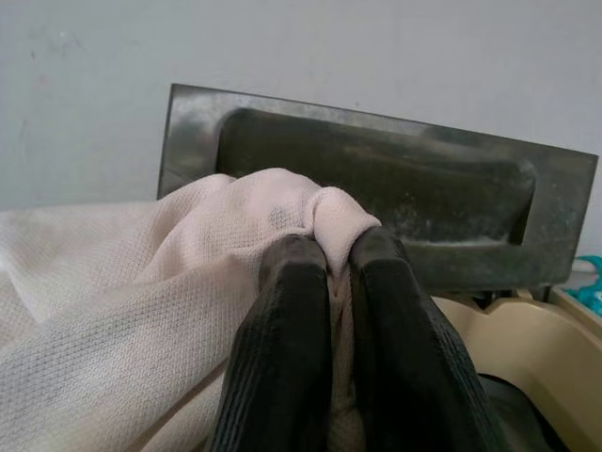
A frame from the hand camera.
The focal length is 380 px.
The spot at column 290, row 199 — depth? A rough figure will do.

10 centimeters

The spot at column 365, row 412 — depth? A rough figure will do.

7 centimeters

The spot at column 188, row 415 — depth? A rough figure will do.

7 centimeters

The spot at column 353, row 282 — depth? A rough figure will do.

8 centimeters

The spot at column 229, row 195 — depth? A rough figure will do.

11 centimeters

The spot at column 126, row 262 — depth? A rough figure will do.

10 centimeters

